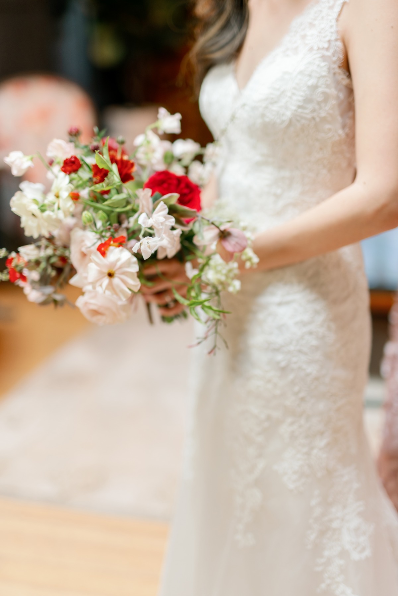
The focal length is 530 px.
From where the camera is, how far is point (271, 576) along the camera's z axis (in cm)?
105

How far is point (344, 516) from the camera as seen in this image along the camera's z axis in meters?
1.02

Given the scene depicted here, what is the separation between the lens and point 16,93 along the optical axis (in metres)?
4.59

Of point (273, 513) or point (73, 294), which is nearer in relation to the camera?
point (273, 513)

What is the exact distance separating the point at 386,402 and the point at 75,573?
1120 millimetres

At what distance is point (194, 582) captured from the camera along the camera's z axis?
3.89 ft

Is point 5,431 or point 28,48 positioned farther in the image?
point 28,48

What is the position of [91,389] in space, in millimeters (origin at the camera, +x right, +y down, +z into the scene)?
(-588, 504, 2910)

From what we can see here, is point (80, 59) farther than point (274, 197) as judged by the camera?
Yes

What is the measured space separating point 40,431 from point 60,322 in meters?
1.64

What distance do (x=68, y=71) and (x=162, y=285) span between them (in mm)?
4455

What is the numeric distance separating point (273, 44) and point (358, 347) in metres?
0.60

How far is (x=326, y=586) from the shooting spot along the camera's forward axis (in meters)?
1.01

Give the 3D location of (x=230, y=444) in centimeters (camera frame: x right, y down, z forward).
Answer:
(7, 30, 109)

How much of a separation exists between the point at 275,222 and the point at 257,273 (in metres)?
0.10

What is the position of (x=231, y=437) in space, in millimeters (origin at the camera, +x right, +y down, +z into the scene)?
(66, 288, 1094)

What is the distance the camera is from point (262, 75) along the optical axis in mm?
962

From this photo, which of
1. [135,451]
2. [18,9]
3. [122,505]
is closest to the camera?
[122,505]

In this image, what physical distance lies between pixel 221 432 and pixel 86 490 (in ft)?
3.76

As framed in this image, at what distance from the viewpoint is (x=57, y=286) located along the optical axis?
0.99 metres

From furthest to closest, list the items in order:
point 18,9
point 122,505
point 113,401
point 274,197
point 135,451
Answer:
point 18,9, point 113,401, point 135,451, point 122,505, point 274,197

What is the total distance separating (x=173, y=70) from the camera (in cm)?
497

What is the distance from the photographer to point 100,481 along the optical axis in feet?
6.93
